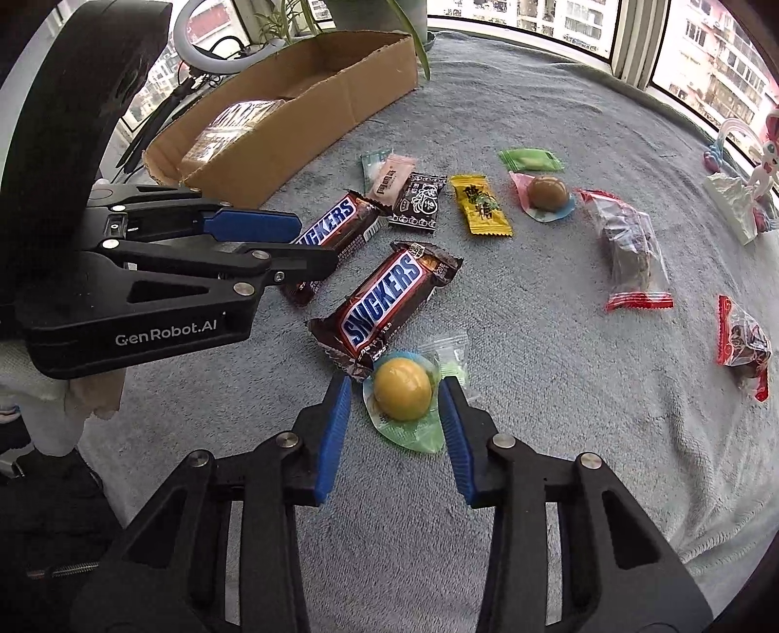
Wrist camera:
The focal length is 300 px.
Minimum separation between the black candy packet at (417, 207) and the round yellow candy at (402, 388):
81 mm
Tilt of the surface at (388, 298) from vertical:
84°
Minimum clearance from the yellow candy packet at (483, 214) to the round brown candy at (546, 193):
23 mm
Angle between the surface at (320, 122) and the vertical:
7°
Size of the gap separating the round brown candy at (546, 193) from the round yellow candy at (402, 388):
126 mm
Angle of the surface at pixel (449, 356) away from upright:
85°
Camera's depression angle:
67°
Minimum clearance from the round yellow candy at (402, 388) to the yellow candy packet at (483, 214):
84 mm
